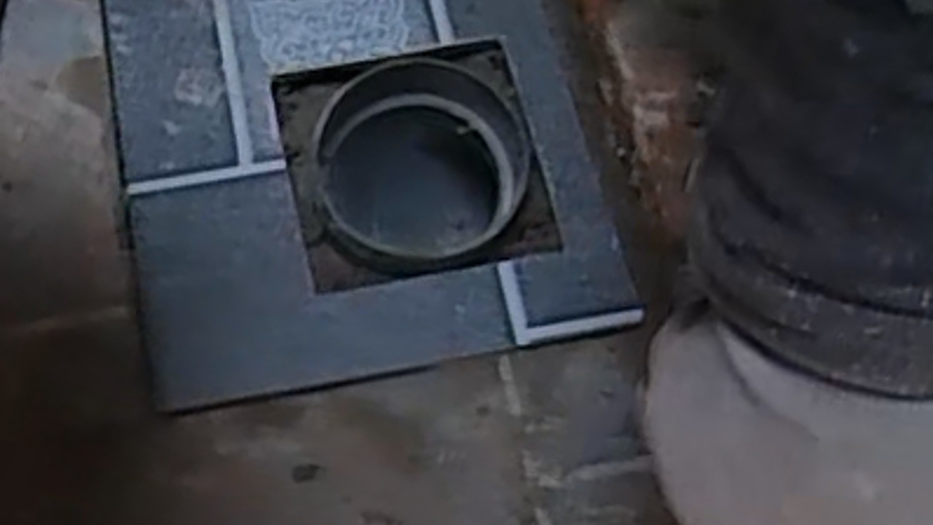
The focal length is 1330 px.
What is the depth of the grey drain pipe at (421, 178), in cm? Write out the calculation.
Edges: (312, 164), (531, 164)
Actual size ≈ 10.2 cm
Size in the image = 531 - 312 = 219 px
Depth = focal length · actual size / size in the image = 1330 · 10.2 / 219 = 61.9 cm
